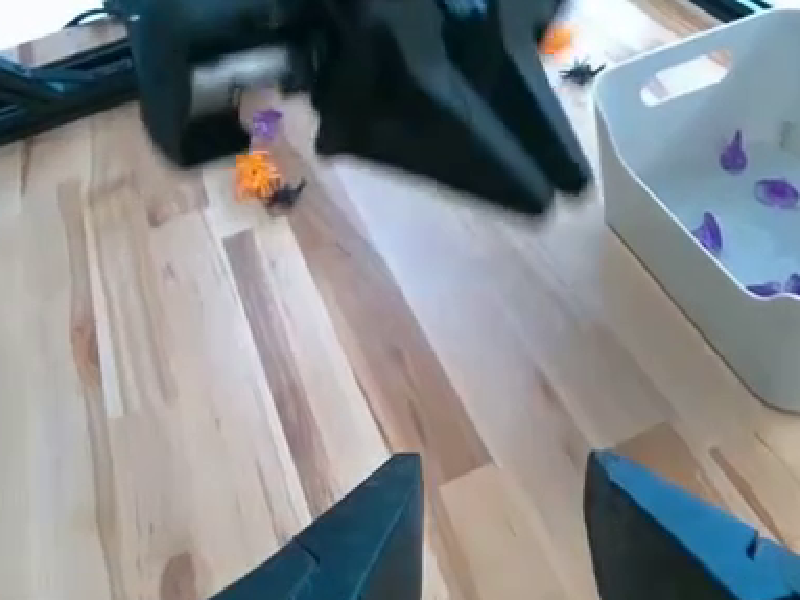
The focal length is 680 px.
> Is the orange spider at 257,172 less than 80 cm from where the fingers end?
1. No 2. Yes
2
